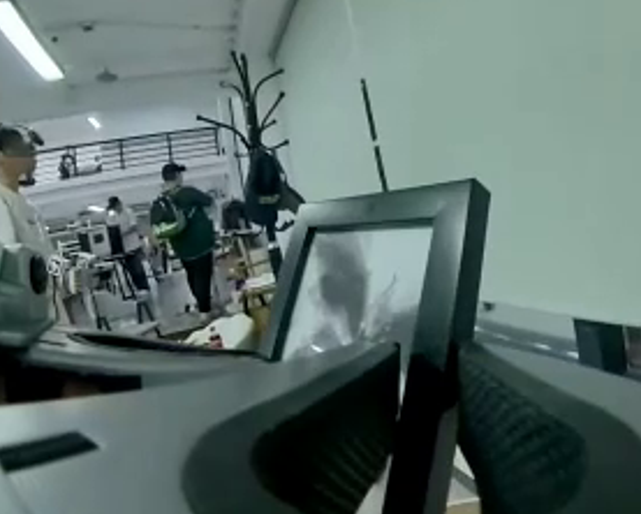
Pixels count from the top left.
Prompt: how far between the surface at 563,223 and the surface at 426,283
Report lengths in mm. Tell me briefly.
Response: 732 millimeters

Prompt: Could you figure out which of the surface at 426,283 and the surface at 341,77 is farther away? Tell me briefly.
Response: The surface at 341,77, by depth.

Prompt: depth from camera for the surface at 563,223
Report lengths in mm. Answer in a sentence.
Response: I'd say 652 millimeters.

Prompt: How far into the scene is the surface at 281,209, counting from the camera? Report lengths in mm. Tell me briefly.
Response: 1378 millimeters or so.

Prompt: Checking: how far is the surface at 475,10 from my camera right now? Report lengths in mm. Tell me briefly.
Response: Roughly 697 millimeters.

Prompt: Which is the closer of the two, the surface at 267,186 or the surface at 445,197? Answer in a sentence.
Response: That's the surface at 445,197.

Prompt: Tell me how far it is between the surface at 267,186 and the surface at 475,10. Report lengths in mm. Tell me briefly.
Response: 920 millimeters or so.

